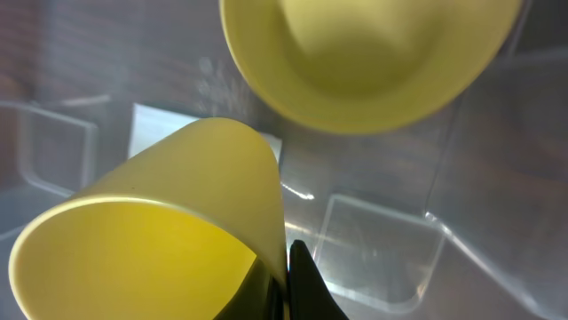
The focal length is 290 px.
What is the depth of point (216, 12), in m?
0.202
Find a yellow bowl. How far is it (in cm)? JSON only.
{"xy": [356, 65], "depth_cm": 17.1}
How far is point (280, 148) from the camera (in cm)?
20.5
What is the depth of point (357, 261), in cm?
20.4
